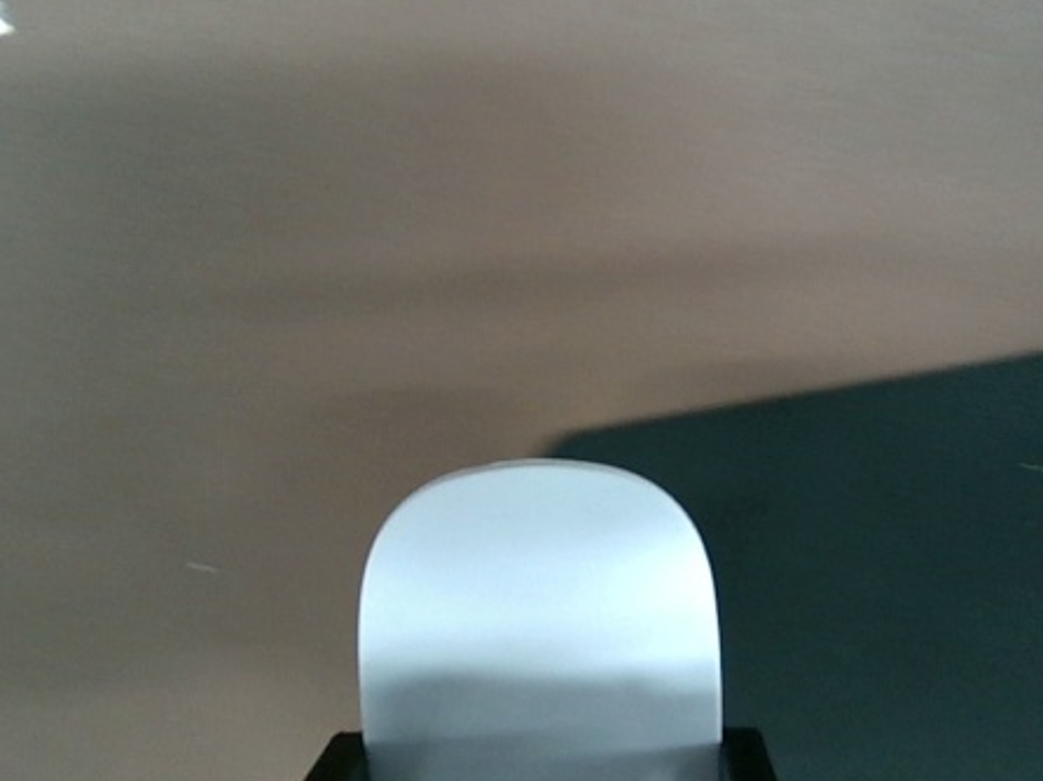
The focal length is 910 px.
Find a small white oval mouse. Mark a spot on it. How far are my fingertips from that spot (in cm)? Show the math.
Where the fingertips would meet: pixel (549, 771), depth ≈ 16.4 cm
Small white oval mouse: pixel (543, 697), depth ≈ 14.7 cm
Ahead = object depth − fingertip depth = 14.7 − 16.4 = -1.7 cm
Right of the fingertips ≈ 0.0 cm
Down from the fingertips ≈ -1.8 cm
Total distance = √(ahead² + right² + down²) = √((-1.7)² + 0.0² + (-1.8)²) = 2.5 cm
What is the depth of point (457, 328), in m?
0.201
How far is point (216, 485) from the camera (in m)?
0.213
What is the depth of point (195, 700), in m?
0.237
